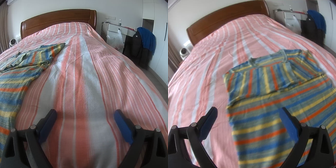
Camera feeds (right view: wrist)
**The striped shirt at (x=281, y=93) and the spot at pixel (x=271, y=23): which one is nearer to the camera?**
The striped shirt at (x=281, y=93) is nearer the lens.

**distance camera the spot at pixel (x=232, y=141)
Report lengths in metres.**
Close to 0.159 m.

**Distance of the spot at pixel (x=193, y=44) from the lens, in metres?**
1.314 m, roughly.

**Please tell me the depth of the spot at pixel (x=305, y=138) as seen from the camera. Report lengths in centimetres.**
Roughly 4.5 cm.

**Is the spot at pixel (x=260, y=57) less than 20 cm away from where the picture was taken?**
Nope.

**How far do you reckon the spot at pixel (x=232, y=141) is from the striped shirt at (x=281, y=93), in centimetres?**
My estimate is 18.6 cm.

